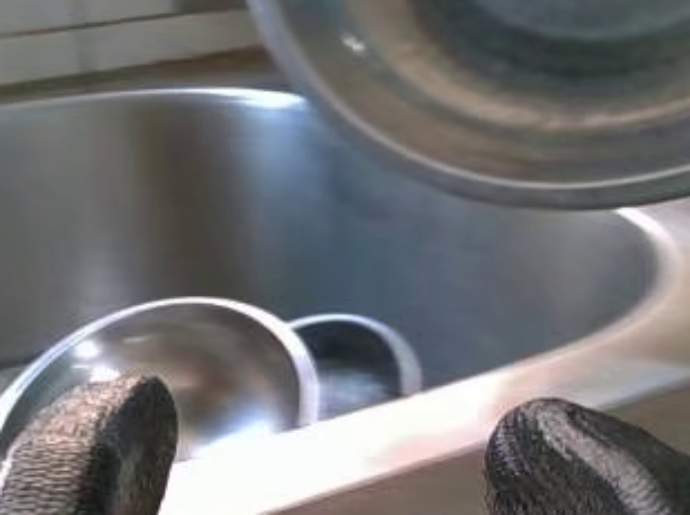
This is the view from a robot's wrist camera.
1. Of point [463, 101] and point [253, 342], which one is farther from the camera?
Point [253, 342].
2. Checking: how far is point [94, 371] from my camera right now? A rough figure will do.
About 427 mm.
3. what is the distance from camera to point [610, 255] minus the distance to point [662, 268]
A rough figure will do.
About 46 mm.
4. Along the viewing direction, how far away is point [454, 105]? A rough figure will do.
About 235 mm.
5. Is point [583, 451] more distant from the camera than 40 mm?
Yes.
